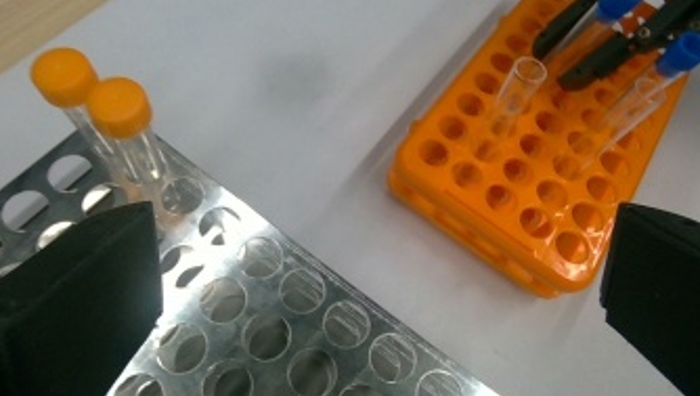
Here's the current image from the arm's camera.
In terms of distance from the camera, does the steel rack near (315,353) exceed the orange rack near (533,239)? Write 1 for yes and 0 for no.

0

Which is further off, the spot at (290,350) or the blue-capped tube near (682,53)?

The blue-capped tube near (682,53)

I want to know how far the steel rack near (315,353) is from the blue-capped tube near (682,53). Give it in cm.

Approx. 22.0 cm

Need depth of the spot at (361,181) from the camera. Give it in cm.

Approx. 30.3 cm

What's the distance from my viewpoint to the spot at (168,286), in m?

Approx. 0.188 m

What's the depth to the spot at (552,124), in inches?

Approx. 11.4 in

